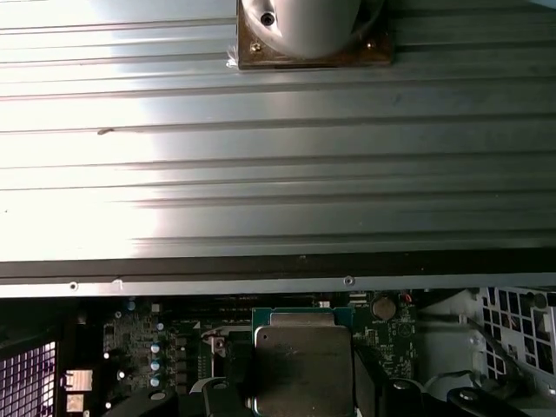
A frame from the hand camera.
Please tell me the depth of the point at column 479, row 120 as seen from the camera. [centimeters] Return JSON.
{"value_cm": 35.2}
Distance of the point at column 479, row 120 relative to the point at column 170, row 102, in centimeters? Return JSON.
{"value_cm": 32.4}
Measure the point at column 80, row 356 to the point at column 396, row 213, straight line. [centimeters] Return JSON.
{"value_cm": 32.4}
